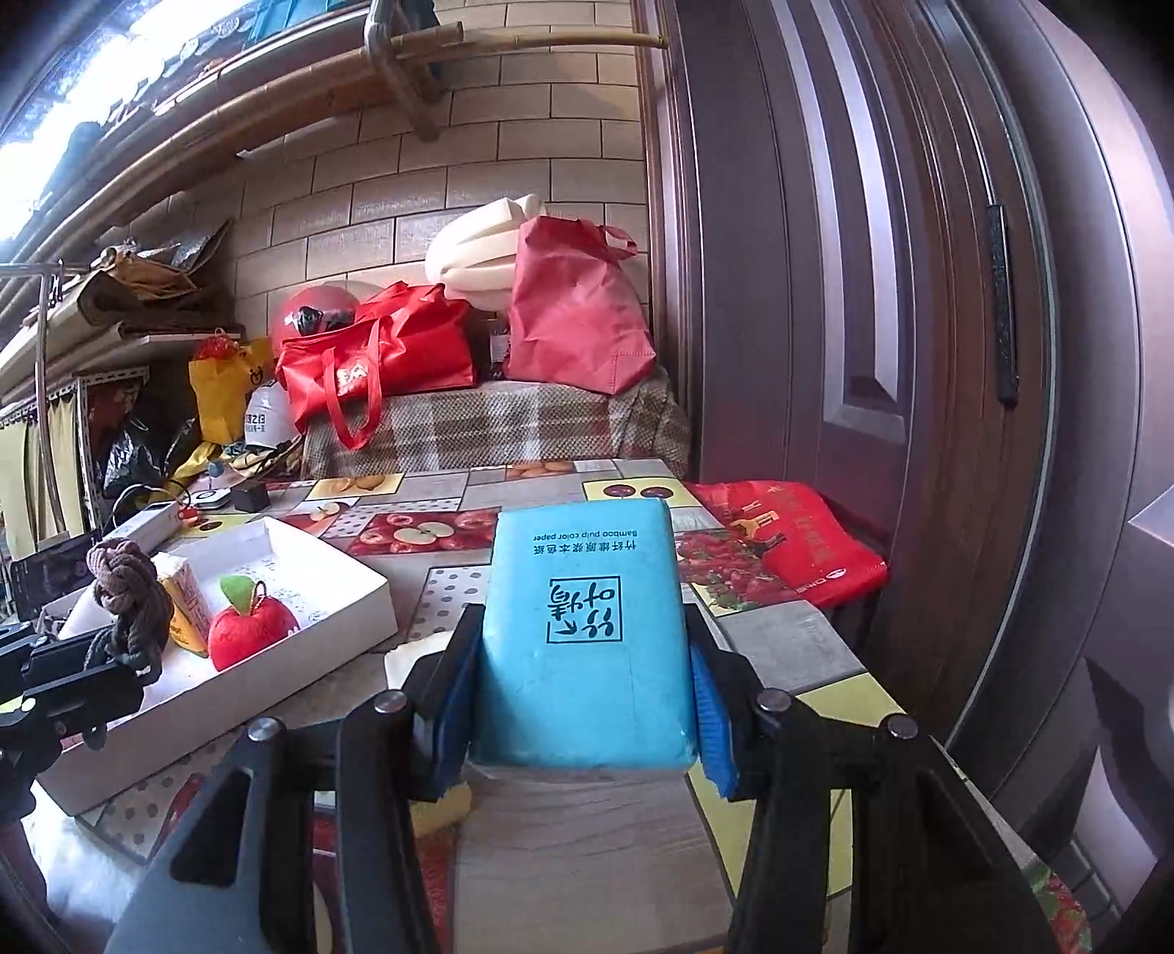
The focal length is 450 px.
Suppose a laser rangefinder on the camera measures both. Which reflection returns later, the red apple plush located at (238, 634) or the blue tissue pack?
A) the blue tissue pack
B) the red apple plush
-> B
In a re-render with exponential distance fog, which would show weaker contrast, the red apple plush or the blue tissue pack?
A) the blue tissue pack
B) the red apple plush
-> B
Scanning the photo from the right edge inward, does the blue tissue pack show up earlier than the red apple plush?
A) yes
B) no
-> A
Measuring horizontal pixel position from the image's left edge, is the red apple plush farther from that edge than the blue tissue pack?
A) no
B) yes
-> A
